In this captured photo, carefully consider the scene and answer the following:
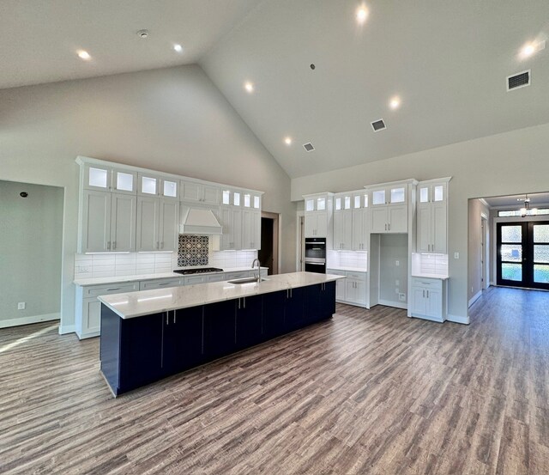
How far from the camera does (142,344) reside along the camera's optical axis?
2682 mm

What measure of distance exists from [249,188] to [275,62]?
9.91 ft

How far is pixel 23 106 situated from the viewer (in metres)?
3.98

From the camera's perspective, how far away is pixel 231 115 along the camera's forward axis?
687 cm

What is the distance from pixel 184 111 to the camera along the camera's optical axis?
19.4ft

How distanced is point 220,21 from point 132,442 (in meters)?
5.75

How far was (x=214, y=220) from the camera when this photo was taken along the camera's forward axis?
587 cm

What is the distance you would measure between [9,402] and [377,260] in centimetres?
664

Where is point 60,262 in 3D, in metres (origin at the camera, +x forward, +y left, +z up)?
(4.98, 4.05, -0.47)

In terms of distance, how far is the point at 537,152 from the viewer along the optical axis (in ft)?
14.8

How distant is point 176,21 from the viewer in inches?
154

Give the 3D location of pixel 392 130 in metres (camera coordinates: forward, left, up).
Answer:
(5.68, -2.55, 2.32)

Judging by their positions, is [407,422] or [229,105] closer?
[407,422]

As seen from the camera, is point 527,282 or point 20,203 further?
point 527,282

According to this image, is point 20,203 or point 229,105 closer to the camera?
point 20,203

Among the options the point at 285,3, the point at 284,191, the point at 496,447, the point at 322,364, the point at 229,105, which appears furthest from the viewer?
the point at 284,191

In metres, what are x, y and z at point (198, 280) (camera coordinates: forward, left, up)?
(5.46, 1.58, -0.89)

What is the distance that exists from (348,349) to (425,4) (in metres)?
4.94

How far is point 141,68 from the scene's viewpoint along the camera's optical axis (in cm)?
500

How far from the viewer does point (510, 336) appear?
4539 millimetres

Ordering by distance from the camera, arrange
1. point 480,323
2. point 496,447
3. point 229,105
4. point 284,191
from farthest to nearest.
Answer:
point 284,191
point 229,105
point 480,323
point 496,447

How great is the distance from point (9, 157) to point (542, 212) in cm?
1346

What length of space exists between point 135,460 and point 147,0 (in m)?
4.67
